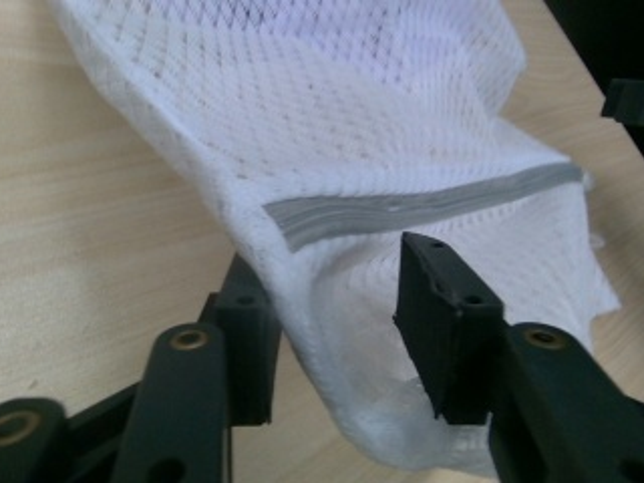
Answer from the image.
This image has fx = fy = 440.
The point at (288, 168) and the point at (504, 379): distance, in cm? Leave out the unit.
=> 11.4
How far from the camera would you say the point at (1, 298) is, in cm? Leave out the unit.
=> 11.2
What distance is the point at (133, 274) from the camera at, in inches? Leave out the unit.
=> 5.3
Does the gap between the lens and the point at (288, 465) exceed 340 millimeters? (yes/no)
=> No
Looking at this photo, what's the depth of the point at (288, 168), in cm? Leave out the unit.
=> 16.5
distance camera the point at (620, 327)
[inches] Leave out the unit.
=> 12.0
